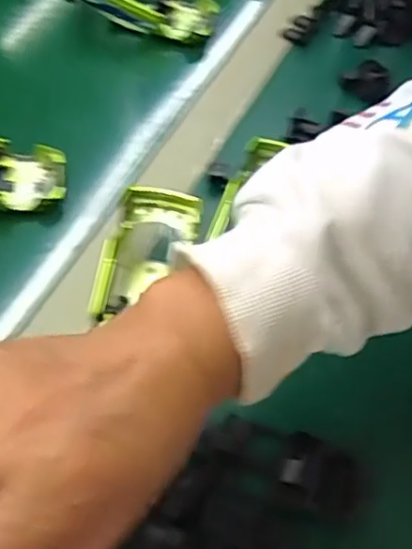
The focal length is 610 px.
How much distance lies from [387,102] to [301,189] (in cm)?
7.5

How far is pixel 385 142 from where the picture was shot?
0.873 ft

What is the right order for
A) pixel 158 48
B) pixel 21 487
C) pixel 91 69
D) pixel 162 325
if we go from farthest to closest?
pixel 91 69 > pixel 158 48 > pixel 162 325 > pixel 21 487

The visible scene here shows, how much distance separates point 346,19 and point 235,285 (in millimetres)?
418

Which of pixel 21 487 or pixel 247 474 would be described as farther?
pixel 247 474

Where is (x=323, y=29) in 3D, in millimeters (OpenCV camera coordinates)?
(106, -221, 556)

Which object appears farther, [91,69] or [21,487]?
[91,69]

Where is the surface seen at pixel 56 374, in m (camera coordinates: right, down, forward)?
(-0.050, 0.033, 0.200)

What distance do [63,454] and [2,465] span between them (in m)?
0.02

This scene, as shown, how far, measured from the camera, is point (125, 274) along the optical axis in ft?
1.33

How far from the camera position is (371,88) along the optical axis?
1.666 feet

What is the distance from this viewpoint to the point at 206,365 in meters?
0.23

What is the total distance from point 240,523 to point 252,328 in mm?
147

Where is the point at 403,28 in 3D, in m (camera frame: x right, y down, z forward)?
(0.177, -0.221, 0.555)

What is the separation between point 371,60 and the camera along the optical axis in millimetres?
527

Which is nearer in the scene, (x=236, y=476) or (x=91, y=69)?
(x=236, y=476)

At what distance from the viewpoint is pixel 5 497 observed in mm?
168

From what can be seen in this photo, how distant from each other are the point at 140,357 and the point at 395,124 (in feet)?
0.50

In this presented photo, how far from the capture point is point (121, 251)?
0.40m

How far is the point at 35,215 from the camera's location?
449 millimetres

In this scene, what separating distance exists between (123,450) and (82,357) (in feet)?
0.14

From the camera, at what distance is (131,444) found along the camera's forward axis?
192mm

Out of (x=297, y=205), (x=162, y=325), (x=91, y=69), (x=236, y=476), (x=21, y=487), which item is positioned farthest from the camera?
(x=91, y=69)
